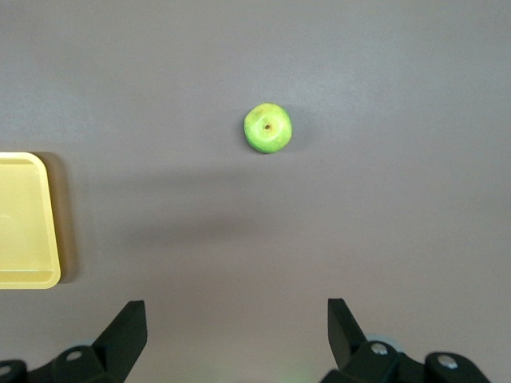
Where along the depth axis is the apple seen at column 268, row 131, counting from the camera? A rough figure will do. around 49cm
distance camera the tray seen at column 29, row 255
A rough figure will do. around 61cm
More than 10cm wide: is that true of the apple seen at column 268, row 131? no
